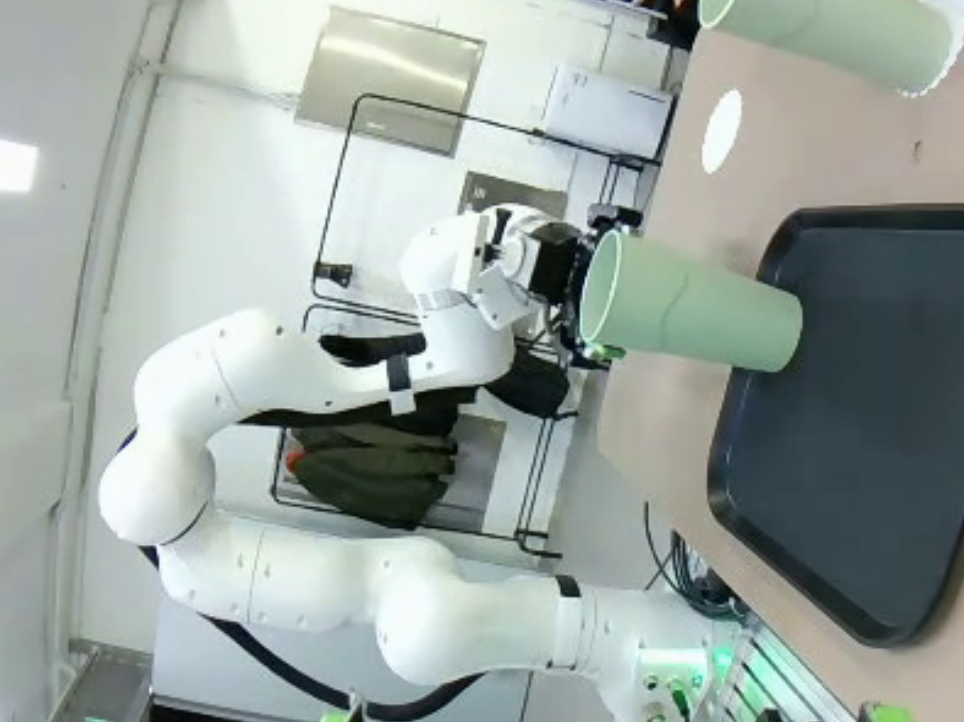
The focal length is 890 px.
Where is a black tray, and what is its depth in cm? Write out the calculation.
Location: (850, 454)
Endpoints: (813, 601), (918, 206)
Apparent size = √((918 - 813)² + (601 - 206)²) = 409 px
Actual size ≈ 26.5 cm
Distance from the camera = focal length × actual size / apparent size = 890 × 26.5 / 409 = 57.7 cm
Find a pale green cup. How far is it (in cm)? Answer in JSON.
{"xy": [649, 299], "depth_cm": 62.2}
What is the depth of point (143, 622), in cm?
435.5
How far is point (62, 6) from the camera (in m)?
2.63
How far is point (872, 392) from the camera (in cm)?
56.1
